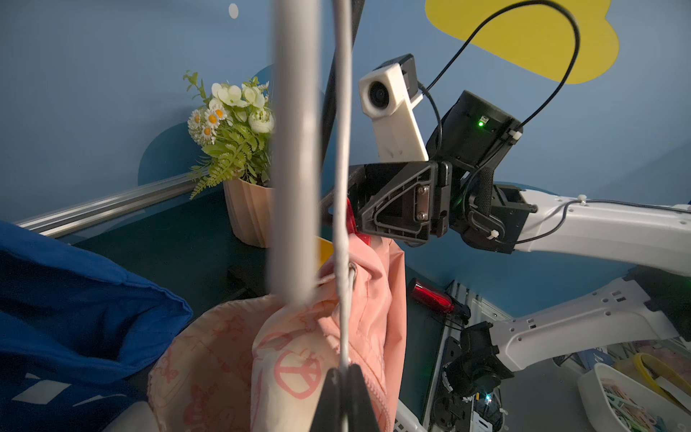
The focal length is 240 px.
Compute the depth of the surface at [218, 146] in camera coordinates. [inches]
14.8
Compute the depth of the surface at [475, 82] in camera coordinates. [inches]
20.9
Compute the depth of the surface at [134, 325] in camera coordinates. [inches]
7.1
Compute the depth of the surface at [596, 28] in camera coordinates. [inches]
16.8
Compute the depth of the surface at [98, 106] in camera coordinates. [inches]
16.3
Compute the depth of the surface at [181, 179] in camera coordinates. [inches]
23.3
So how far away from us is the surface at [269, 193] in this picture, in inches?
19.0
Between the surface at [98, 106] and the surface at [269, 193], how far is it, in inches?
12.1
